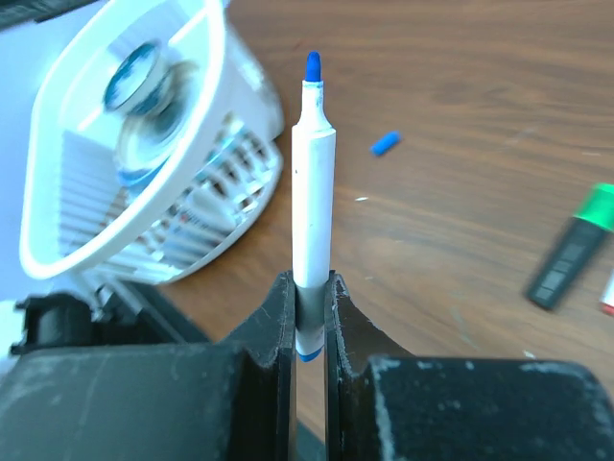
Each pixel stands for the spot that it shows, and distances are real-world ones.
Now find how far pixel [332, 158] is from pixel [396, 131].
13.1 in

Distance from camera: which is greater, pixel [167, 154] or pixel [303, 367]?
pixel [167, 154]

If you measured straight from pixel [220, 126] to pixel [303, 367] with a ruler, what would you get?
9.9 in

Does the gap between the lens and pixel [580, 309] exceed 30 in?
no

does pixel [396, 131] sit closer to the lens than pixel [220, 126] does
no

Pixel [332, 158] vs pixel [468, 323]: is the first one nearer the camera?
yes

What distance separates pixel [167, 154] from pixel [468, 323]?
15.6 in

